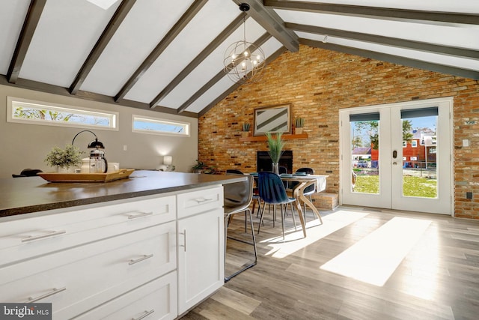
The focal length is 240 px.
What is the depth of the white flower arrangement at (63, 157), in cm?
166.2
